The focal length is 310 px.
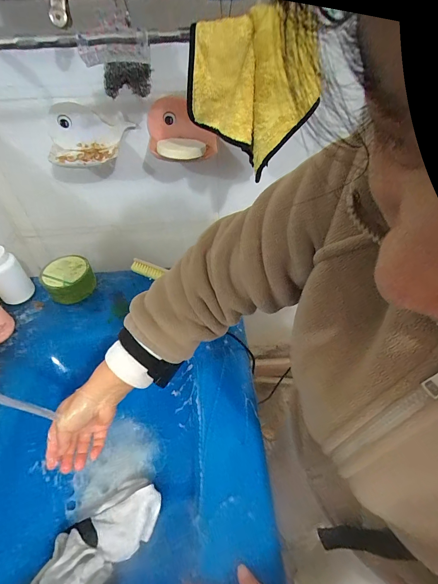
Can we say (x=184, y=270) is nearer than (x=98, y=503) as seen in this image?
Yes

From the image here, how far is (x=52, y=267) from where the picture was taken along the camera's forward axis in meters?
0.65

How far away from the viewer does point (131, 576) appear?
44.0 cm

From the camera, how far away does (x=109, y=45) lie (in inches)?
14.81

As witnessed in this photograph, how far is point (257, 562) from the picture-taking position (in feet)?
1.32

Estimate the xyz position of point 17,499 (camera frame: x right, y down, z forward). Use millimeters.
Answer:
(-303, 312, 475)

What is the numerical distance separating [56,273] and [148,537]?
496 mm

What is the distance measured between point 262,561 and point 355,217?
450 mm

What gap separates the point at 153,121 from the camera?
0.58 metres

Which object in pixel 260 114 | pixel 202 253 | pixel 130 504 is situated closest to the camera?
pixel 202 253

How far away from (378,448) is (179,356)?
0.849 feet

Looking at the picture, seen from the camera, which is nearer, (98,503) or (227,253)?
(227,253)

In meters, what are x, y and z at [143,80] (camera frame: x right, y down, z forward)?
(-0.114, -0.318, 0.470)

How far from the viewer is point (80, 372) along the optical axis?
24.06 inches

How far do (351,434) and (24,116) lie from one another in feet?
2.23

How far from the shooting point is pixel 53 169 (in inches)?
24.49

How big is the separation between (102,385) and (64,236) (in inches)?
17.99

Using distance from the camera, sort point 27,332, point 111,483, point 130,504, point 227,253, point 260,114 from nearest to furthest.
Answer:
1. point 227,253
2. point 260,114
3. point 130,504
4. point 111,483
5. point 27,332

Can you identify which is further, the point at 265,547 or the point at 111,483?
the point at 111,483

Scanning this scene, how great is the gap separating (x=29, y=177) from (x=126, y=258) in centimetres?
28.9

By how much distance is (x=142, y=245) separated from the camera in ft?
2.66

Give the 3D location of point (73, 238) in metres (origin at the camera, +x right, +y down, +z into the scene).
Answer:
(-0.348, -0.128, 0.748)

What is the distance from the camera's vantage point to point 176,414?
1.914ft
